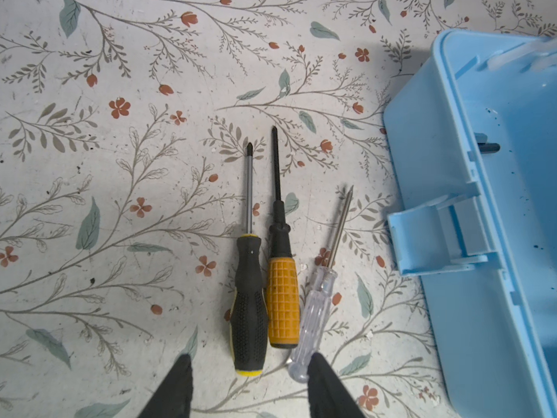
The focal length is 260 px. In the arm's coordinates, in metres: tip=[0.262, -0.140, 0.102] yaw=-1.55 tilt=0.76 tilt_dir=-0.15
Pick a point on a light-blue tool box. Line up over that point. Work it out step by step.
Light-blue tool box: at (546, 222)
Where the gripper would land: (228, 341)
Error right in the image: about 0.296 m
Error up in the image: about 0.085 m
Image right, in the arm's axes = (cos(yaw), sin(yaw)) = (cos(-1.55), sin(-1.55)) = (0.021, -1.000)
Image up, in the arm's axes = (-sin(yaw), cos(yaw)) = (1.000, 0.021)
Move = error right * image right + error up * image up = 0.296 * (0.021, -1.000) + 0.085 * (1.000, 0.021) = (0.091, -0.294) m
Target = tip + move = (0.262, -0.140) + (0.091, -0.294) = (0.353, -0.434) m
Length of the move = sqrt(0.091^2 + (-0.294)^2) = 0.308 m
Already lined up (within 0.02 m)? 0.308 >= 0.02, so no
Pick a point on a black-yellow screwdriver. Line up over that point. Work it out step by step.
Black-yellow screwdriver: at (247, 311)
Where the gripper would land: (228, 341)
Error right in the image: about 0.011 m
Error up in the image: about 0.017 m
Image right, in the arm's axes = (cos(yaw), sin(yaw)) = (cos(-1.55), sin(-1.55)) = (0.021, -1.000)
Image up, in the arm's axes = (-sin(yaw), cos(yaw)) = (1.000, 0.021)
Move = error right * image right + error up * image up = 0.011 * (0.021, -1.000) + 0.017 * (1.000, 0.021) = (0.017, -0.011) m
Target = tip + move = (0.262, -0.140) + (0.017, -0.011) = (0.279, -0.151) m
Length of the move = sqrt(0.017^2 + (-0.011)^2) = 0.02025 m
Already lined up (within 0.02 m)? 0.02025 >= 0.02, so no
